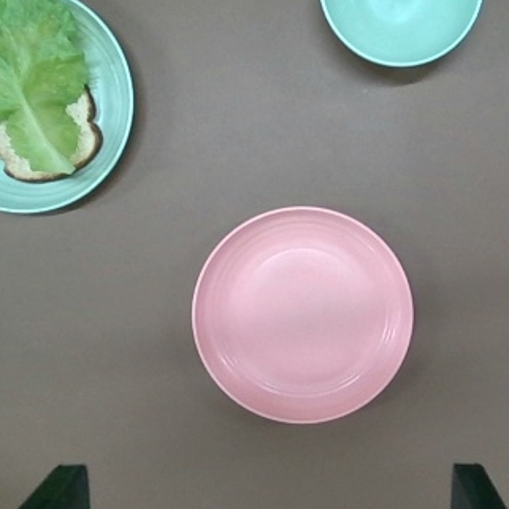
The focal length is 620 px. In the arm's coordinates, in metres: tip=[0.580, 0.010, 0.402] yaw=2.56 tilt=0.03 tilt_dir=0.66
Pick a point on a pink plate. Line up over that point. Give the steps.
Pink plate: at (303, 295)
Where the gripper would land: (304, 262)
Offset right in the picture ≈ -0.002 m
Offset up in the picture ≈ -0.031 m
Picture right, in the arm's axes = (cos(yaw), sin(yaw)) = (cos(2.56), sin(2.56)) = (-0.836, 0.549)
Picture up, in the arm's axes = (-sin(yaw), cos(yaw)) = (-0.549, -0.836)
Move = offset right × picture right + offset up × picture up = -0.002 × (-0.836, 0.549) + (-0.031) × (-0.549, -0.836) = (0.019, 0.025) m
Goal = tip + move = (0.580, 0.010) + (0.019, 0.025) = (0.599, 0.035) m
Distance to move = √(0.019² + 0.025²) = 0.031 m
Lined up already (within 0.02 m)? 0.031 ≥ 0.02, so no
